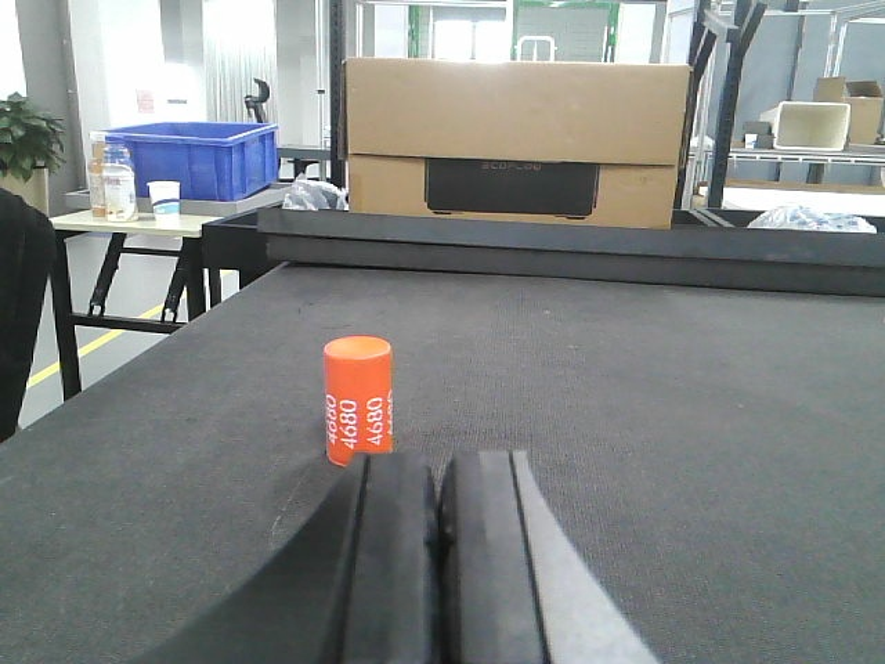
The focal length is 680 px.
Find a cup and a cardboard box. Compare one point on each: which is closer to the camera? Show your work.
Cup: pixel (163, 190), depth ~ 158.9 cm
Cardboard box: pixel (523, 141), depth ~ 96.4 cm
Compare the depths: 96.4 < 158.9
Answer: cardboard box
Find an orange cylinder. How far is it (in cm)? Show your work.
Location: (357, 363)
Edge pixels: (325, 401), (392, 401)
Size in the image = 392 - 325 = 67 px
Physical size ~ 4.3 cm
Depth = focal length * physical size / size in the image = 680 * 4.3 / 67 = 43.6 cm
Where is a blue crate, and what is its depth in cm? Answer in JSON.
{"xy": [219, 159], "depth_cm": 163.9}
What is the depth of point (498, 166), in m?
0.980
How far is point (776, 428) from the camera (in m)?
0.522
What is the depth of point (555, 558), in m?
0.084
